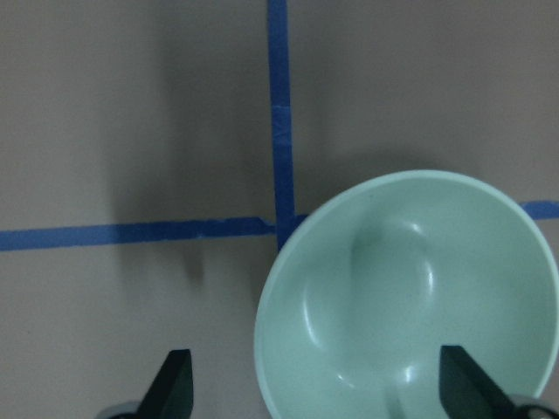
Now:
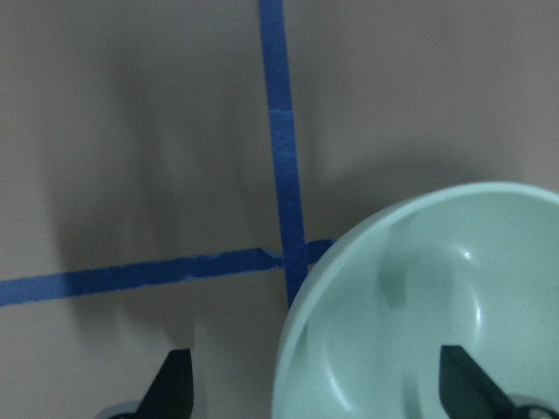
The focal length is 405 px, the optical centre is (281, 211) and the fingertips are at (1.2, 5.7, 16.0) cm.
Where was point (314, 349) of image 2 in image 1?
[295, 303]
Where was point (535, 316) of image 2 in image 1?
[481, 289]
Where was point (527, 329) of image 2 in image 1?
[474, 299]
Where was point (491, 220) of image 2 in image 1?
[441, 204]
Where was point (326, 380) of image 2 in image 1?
[305, 328]
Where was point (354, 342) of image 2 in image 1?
[329, 298]
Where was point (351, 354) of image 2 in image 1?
[327, 308]
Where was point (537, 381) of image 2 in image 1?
[482, 345]
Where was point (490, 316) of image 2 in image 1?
[443, 285]
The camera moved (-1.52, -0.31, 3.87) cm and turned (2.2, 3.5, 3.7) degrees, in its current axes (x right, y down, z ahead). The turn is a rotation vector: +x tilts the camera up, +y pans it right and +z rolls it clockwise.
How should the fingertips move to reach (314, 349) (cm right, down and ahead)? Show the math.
Match in image 1: (295, 303)
Lens distortion: small
Corrected for the turn = (295, 303) rotated by (-2.2, -3.5, -3.7) degrees = (277, 319)
Disparity in x = 277 − 314 = -37 px
Pixels from centre = 277 − 281 = -4 px
Depth = (focal length × move right − pixels from centre × move ahead) / disparity = (405 × (-1.52) − (-4) × 3.87) / (-37) = (-615.6 − (-15.48)) / (-37) = -600.12 / (-37) = 16.2 cm
Right of the camera = (x − centre x) × depth / focal length = (314 − 281) × 16.2 / 405 = 1.3 cm
Down from the camera = (y − centre y) × depth / focal length = (349 − 211) × 16.2 / 405 = 5.5 cm
Offset = (right, down, depth) − fingertips = (1.3, 5.5, 16.2) − (1.2, 5.7, 16.0) = (0.1, -0.2, 0.2) cm
Between the fingers? yes
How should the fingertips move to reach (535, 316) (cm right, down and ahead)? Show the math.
Match in image 1: (481, 289)
Lens distortion: small
Corrected for the turn = (481, 289) rotated by (-2.2, -3.5, -3.7) degrees = (457, 291)
Disparity in x = 457 − 535 = -78 px
Pixels from centre = 457 − 281 = 176 px
Depth = (focal length × move right − pixels from centre × move ahead) / disparity = (405 × (-1.52) − 176 × 3.87) / (-78) = (-615.6 − 681.12) / (-78) = -1296.72 / (-78) = 16.6 cm
Right of the camera = (x − centre x) × depth / focal length = (535 − 281) × 16.6 / 405 = 10.4 cm
Down from the camera = (y − centre y) × depth / focal length = (316 − 211) × 16.6 / 405 = 4.3 cm
Offset = (right, down, depth) − fingertips = (10.4, 4.3, 16.6) − (1.2, 5.7, 16.0) = (9.2, -1.4, 0.6) cm
Between the fingers? no
